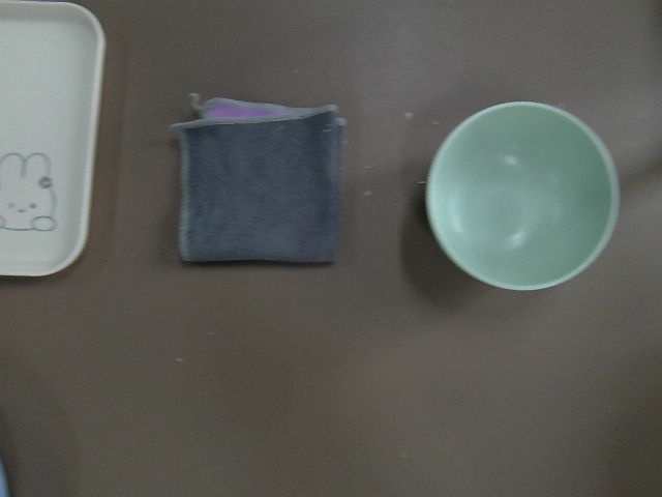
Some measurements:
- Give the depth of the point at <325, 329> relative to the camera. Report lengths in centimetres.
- 38.3 cm
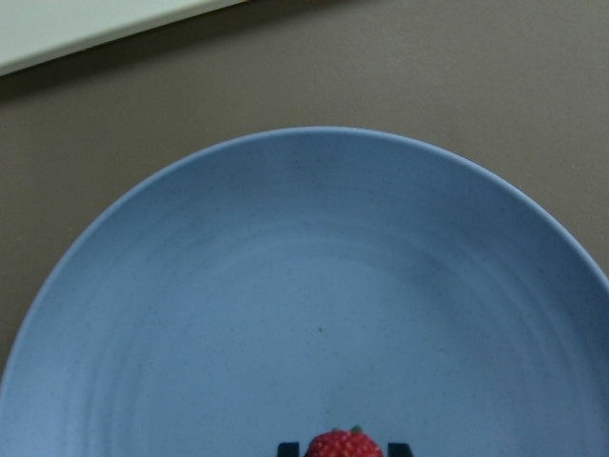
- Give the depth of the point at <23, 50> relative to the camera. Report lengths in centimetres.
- 20.4 cm
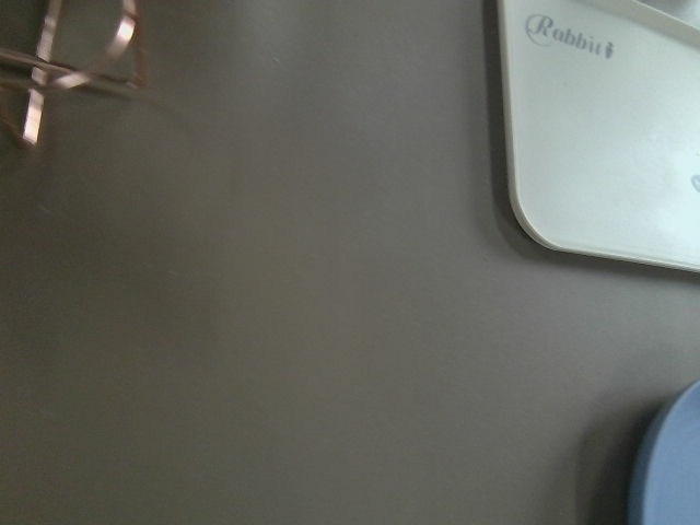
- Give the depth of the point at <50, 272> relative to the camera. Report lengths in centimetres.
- 23.3 cm
